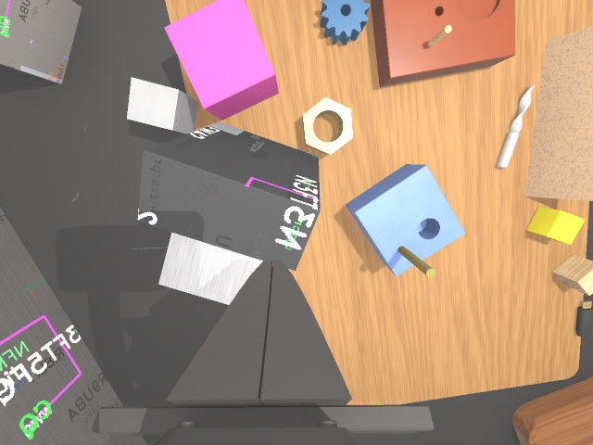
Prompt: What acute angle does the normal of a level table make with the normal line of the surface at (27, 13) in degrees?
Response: 90

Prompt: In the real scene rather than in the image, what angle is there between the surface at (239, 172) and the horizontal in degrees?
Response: 75

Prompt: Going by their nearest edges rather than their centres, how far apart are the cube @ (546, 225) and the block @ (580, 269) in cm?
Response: 3.2

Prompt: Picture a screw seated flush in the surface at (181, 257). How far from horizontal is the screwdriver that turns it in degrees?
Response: 90

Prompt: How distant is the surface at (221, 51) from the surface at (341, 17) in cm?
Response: 9.8

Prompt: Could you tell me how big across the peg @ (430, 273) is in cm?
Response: 0.6

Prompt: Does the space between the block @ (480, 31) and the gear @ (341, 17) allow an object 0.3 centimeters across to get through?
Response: yep

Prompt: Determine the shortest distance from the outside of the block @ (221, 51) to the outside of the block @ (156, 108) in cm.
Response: 1.2

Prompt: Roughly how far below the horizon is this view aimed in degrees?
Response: 78

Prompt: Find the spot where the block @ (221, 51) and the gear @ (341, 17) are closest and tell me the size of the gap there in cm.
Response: 5.2

